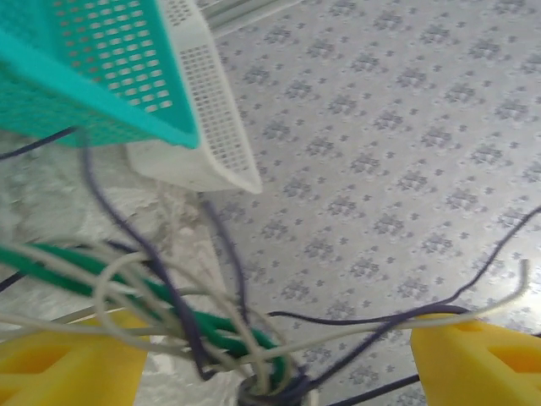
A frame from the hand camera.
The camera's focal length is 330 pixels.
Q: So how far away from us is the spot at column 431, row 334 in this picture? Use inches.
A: 3.3 in
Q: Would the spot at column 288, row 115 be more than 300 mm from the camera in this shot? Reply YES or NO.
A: YES
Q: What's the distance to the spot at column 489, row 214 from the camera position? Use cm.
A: 55.8 cm
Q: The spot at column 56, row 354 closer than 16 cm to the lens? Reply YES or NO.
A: YES
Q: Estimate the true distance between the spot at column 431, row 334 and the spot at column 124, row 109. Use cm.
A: 18.4 cm
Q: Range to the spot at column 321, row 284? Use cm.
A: 59.2 cm
